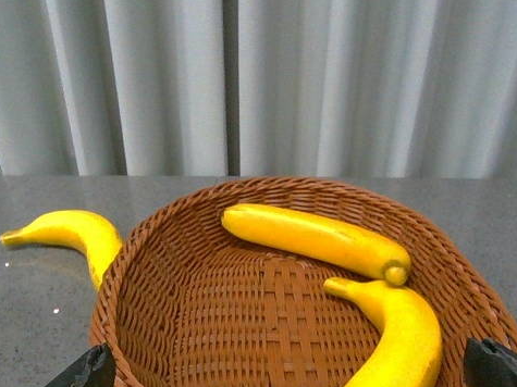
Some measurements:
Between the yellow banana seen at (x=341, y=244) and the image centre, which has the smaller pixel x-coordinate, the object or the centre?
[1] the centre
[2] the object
1
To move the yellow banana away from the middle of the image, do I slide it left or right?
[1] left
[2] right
2
